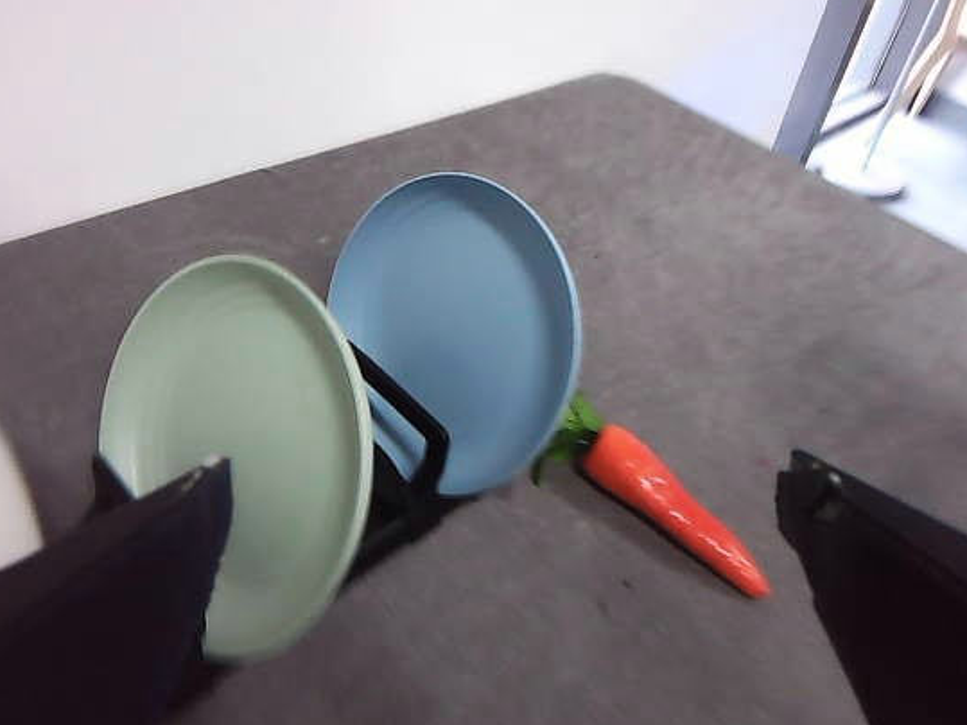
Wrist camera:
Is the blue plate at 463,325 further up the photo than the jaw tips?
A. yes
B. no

A

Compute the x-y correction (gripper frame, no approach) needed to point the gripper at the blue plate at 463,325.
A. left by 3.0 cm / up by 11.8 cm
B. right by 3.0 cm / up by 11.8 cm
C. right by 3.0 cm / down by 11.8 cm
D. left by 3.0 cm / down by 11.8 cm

D

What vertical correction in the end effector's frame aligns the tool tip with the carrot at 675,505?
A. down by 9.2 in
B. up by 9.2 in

A

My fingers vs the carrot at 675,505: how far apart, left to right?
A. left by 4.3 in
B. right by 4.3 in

B

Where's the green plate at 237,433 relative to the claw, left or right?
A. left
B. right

A

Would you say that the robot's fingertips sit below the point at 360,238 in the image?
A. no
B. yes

B

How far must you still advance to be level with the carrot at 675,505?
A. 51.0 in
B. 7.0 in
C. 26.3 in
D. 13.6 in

D

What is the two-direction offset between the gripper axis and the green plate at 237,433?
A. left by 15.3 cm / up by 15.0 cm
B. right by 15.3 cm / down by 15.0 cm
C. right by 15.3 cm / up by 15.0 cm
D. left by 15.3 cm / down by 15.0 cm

D

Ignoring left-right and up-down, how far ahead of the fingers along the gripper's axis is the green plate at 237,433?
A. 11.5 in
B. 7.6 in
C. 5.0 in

A

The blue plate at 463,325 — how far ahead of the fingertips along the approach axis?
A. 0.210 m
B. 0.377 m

B

